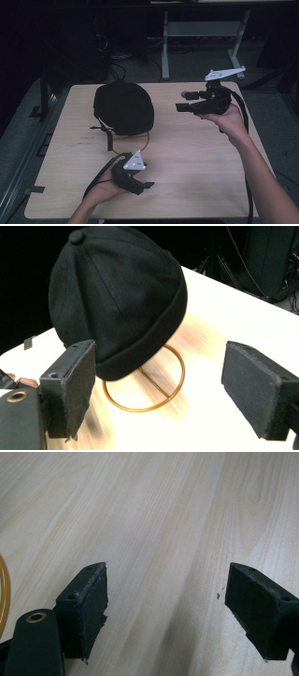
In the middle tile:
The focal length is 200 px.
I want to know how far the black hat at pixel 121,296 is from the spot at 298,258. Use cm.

Best guess: 155.5 cm.

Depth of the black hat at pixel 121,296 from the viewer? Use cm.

The camera is 19.0 cm from the black hat at pixel 121,296.

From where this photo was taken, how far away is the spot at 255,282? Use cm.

Close to 140.0 cm.

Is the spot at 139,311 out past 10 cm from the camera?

yes

